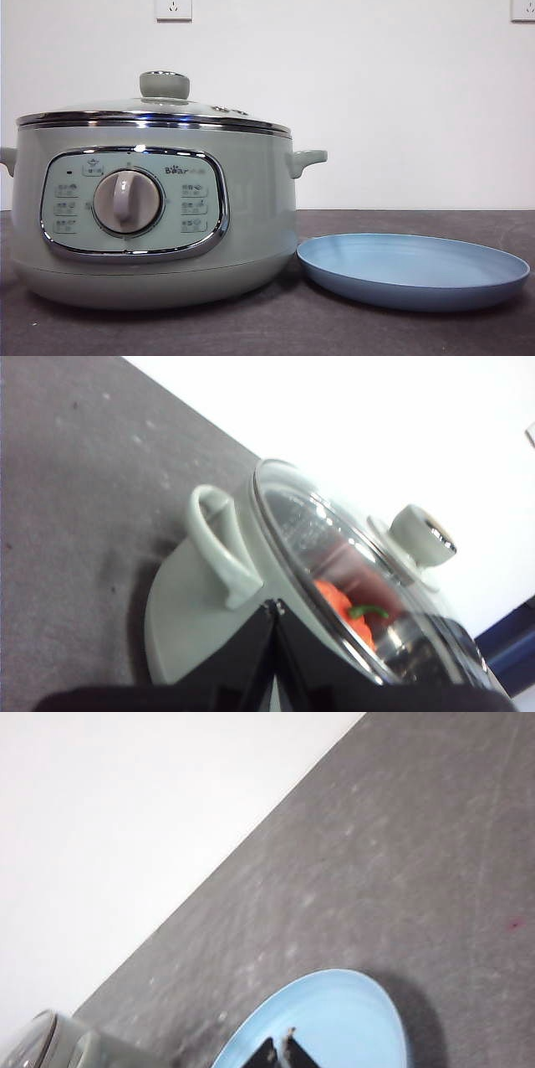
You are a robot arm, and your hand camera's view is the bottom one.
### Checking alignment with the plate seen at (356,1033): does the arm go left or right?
right

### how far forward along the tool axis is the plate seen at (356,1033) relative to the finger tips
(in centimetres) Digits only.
15.0

